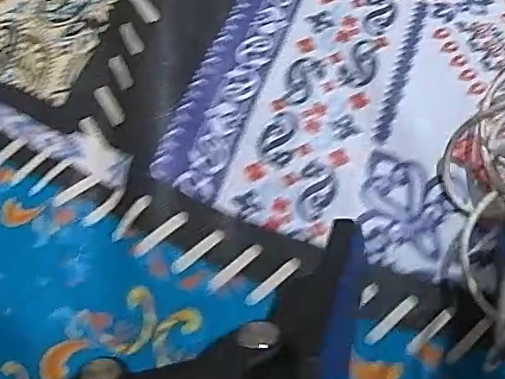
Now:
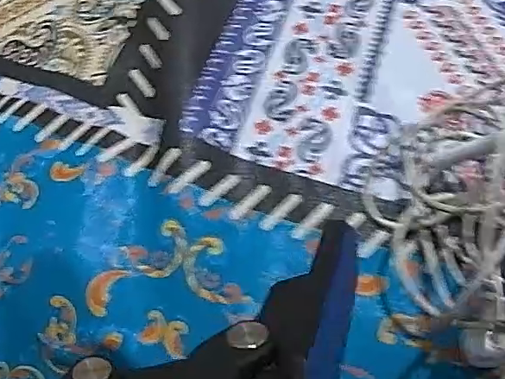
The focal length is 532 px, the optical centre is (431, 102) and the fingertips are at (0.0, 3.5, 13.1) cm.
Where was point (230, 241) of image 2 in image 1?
[210, 316]
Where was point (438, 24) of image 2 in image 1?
[474, 46]
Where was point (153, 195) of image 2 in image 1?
[117, 252]
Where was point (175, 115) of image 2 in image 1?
[146, 152]
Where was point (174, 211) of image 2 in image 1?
[142, 276]
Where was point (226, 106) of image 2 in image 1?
[209, 143]
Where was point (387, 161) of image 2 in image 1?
[406, 222]
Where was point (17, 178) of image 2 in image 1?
out of view
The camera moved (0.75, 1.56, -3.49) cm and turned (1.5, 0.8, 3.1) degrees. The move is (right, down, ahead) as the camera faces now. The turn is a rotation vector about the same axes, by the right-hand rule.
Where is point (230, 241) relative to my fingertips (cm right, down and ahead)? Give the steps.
In image 1: (210, 316)
Lens distortion: too large to triangulate
Depth ≈ 14.4 cm
Right of the camera ≈ -5.9 cm
Down from the camera ≈ 4.1 cm
From the fingertips = (right, down, depth) - fingertips = (-5.9, 4.1, 14.4) - (0.0, 3.5, 13.1) = (-5.9, 0.6, 1.3) cm
Would the fingertips close on that exact spot? no
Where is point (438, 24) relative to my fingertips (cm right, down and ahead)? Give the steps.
In image 1: (474, 46)
Lens distortion: small
Without the rotation = (474, 46) rotated by (-1.5, -0.8, -3.1) degrees = (464, 58)
Shift in y = 58 - 24 = 34 px
Pixels from centre = 58 - 102 = -44 px
Depth = (focal length × move down - pixels from centre × move ahead) / shift = (532 × 1.56 - (-44) × (-3.49)) / 34 = (829.92 - 153.56) / 34 = 676.36 / 34 = 19.9 cm
Right of the camera = (x - centre x) × depth / focal length = (438 - 431) × 19.9 / 532 = 0.3 cm
Down from the camera = (y - centre y) × depth / focal length = (24 - 102) × 19.9 / 532 = -2.9 cm
From the fingertips = (right, down, depth) - fingertips = (0.3, -2.9, 19.9) - (0.0, 3.5, 13.1) = (0.3, -6.4, 6.8) cm
Would the fingertips close on that exact spot? no
